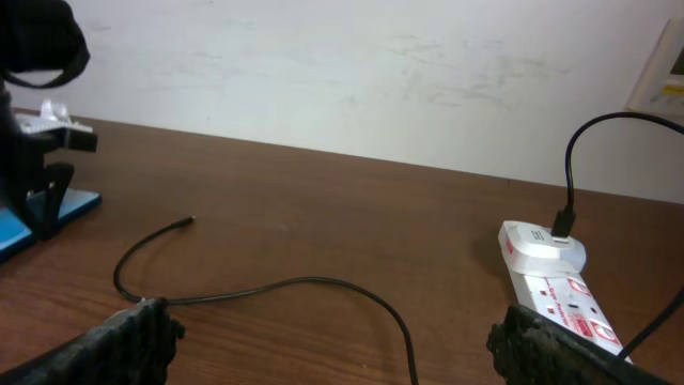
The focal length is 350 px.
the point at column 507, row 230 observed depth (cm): 37.1
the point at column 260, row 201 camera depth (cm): 47.4
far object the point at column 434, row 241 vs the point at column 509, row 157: point at column 509, row 157
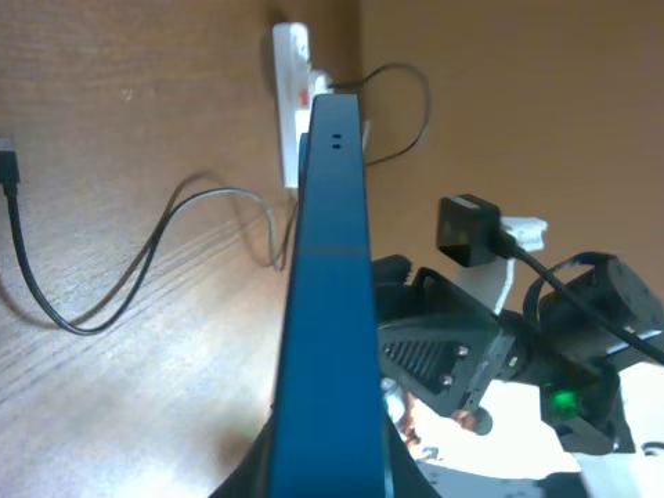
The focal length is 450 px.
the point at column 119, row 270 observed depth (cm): 35.5
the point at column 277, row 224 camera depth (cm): 61.3
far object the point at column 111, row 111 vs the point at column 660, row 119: point at column 660, row 119
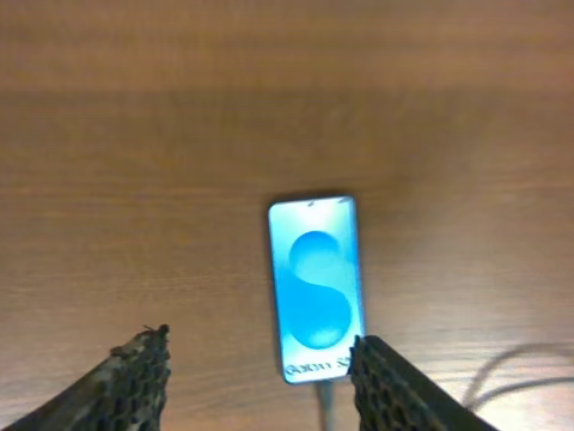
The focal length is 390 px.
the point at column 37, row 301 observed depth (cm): 30.4
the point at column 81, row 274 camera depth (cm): 31.0
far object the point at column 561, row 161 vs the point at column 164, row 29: point at column 561, row 161
